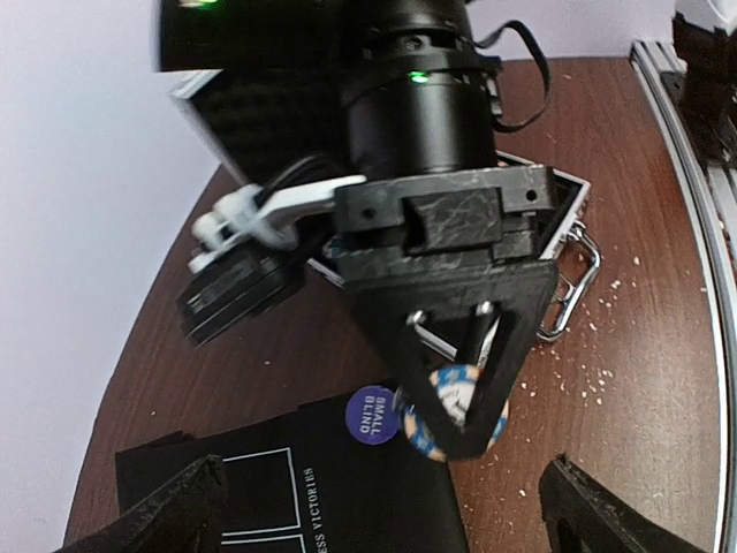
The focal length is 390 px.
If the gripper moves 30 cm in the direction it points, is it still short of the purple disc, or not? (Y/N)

N

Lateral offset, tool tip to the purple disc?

0.9 cm to the left

